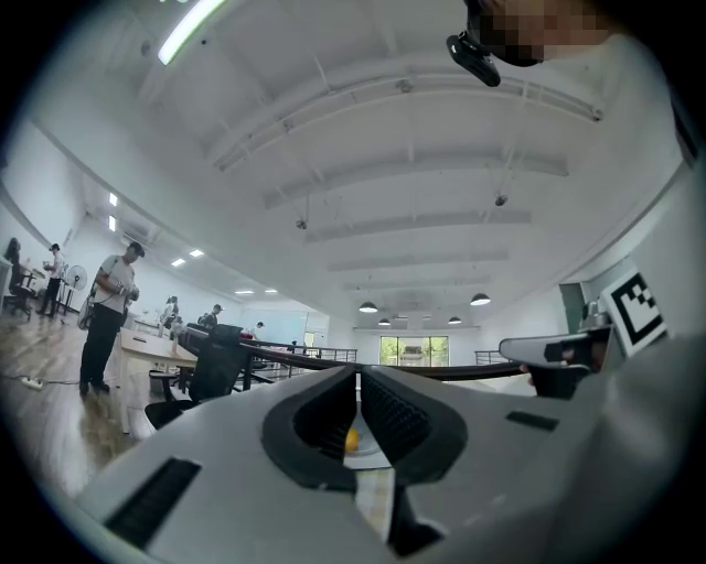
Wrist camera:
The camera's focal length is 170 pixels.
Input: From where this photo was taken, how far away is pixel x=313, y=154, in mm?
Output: Roughly 2133 mm
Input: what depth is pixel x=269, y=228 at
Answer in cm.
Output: Roughly 326.7 cm
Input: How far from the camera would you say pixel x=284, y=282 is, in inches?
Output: Roughly 148.3 in
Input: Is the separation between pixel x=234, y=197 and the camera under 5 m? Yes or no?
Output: Yes
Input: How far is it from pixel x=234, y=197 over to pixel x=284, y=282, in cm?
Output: Roughly 209.8 cm
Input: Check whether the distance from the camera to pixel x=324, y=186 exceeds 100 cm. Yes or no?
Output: Yes
